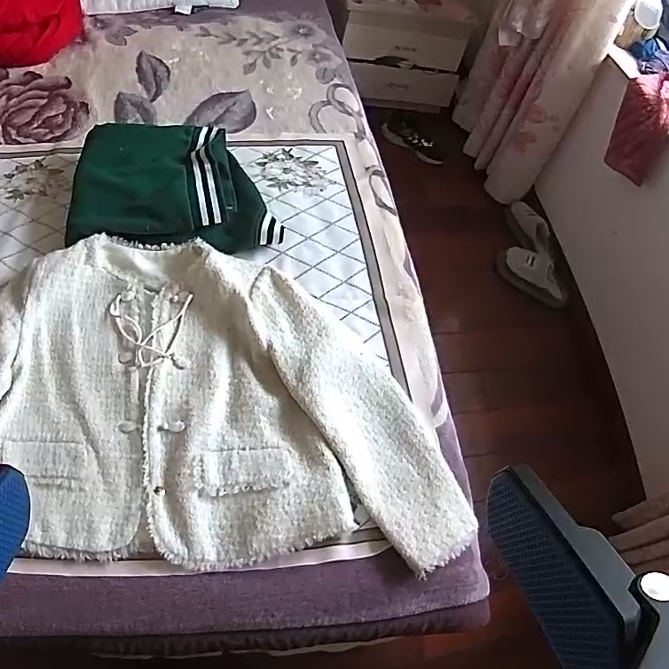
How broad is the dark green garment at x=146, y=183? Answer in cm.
Approximately 33.5 cm

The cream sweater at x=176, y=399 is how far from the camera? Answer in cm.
Approximately 78.8 cm

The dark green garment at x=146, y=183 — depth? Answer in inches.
Approximately 36.8 in

